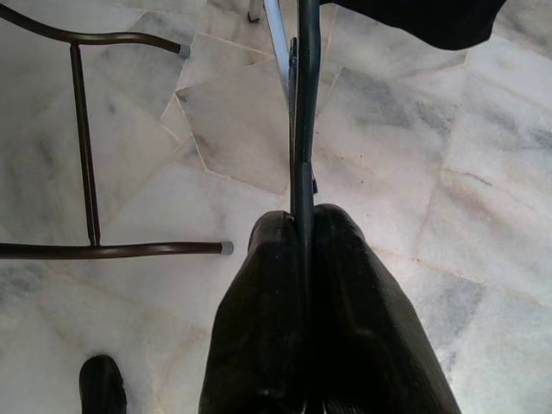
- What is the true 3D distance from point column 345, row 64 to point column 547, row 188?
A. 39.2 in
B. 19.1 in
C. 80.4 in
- B
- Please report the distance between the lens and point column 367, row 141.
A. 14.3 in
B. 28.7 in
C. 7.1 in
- B
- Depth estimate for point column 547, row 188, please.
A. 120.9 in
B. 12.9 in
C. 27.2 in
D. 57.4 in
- C
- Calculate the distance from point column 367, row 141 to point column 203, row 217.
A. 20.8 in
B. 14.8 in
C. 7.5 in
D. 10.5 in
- B
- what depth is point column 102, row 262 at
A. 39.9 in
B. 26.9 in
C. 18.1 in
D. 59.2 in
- B
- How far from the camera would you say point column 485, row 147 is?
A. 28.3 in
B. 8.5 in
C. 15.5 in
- A
